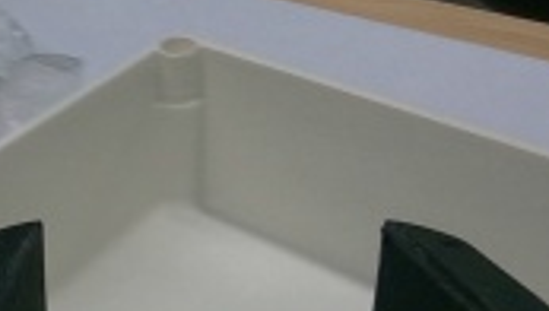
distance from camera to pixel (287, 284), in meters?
0.294 meters
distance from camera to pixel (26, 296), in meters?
0.087 meters
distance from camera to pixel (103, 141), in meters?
0.278 meters
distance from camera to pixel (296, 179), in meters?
0.295 meters
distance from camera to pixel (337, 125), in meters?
0.276 meters
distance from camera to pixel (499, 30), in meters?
0.534 meters
